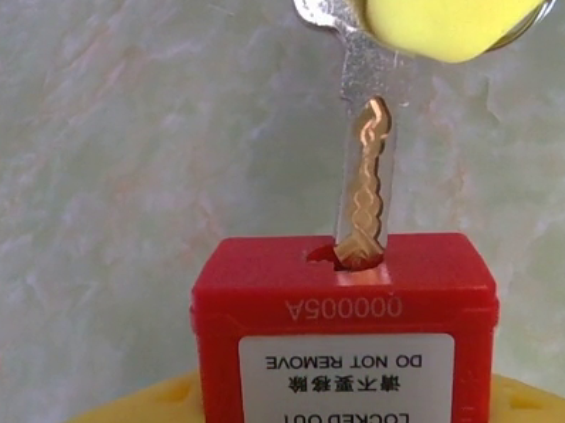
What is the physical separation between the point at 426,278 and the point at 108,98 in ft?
1.132

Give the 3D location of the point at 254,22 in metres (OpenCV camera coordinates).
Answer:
(-0.017, -0.120, 0.353)

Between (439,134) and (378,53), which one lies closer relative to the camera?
(378,53)

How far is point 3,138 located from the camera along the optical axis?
403 millimetres

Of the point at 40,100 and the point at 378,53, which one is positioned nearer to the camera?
the point at 378,53

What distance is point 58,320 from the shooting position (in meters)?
0.315

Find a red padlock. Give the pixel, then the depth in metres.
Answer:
(345, 395), 0.070 metres

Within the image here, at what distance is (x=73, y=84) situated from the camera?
39.9 cm

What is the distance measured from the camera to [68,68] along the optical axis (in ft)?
1.337

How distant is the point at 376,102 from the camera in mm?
70

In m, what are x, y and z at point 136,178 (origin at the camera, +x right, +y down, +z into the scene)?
(-0.084, -0.020, 0.336)

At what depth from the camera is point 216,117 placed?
331 millimetres

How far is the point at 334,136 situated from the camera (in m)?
0.291

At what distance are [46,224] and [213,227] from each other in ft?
0.382

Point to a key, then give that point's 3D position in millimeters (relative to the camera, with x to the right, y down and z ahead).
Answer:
(364, 182), at (11, -4, 71)

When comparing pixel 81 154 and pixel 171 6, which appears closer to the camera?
pixel 81 154

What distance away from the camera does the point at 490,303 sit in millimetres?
66

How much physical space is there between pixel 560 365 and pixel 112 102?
303mm

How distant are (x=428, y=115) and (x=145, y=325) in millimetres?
177
